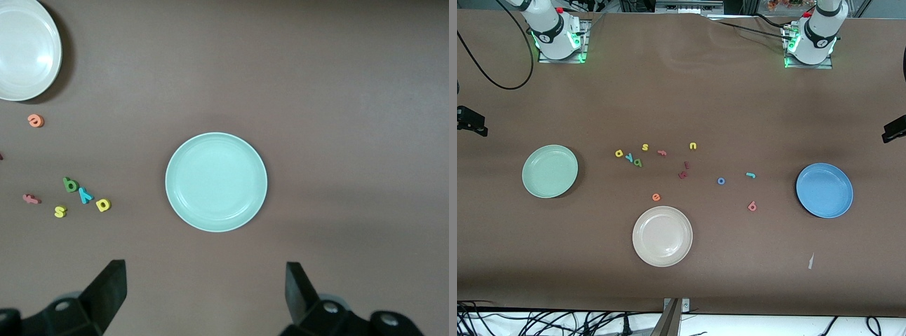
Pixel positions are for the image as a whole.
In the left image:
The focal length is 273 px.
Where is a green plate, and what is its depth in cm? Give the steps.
Pixel: (217, 181)
Edge pixels: (164, 181), (267, 181)
Span in the image = 267 - 164 = 103 px
True span ~ 20.0 cm
Depth = focal length * true span / span in the image = 273 * 20.0 / 103 = 53.0 cm
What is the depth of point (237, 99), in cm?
52.5
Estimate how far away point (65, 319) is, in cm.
9.9
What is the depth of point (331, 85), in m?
0.511
